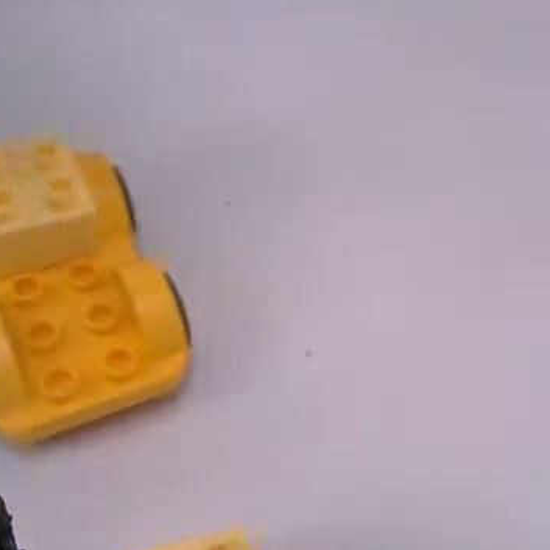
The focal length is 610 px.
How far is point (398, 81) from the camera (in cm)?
30.6
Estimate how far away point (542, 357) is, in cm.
22.1
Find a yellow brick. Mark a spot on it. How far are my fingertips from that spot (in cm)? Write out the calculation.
Where the fingertips would meet: pixel (311, 525), depth ≈ 9.5 cm
Yellow brick: pixel (33, 209), depth ≈ 16.9 cm
Forward = object depth - fingertip depth = 16.9 - 9.5 = 7.4 cm
Right of the fingertips ≈ -7.7 cm
Down from the fingertips ≈ -6.0 cm
Total distance = √(forward² + right² + down²) = √(7.4² + (-7.7)² + (-6.0)²) = 12.2 cm
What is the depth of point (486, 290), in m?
0.235
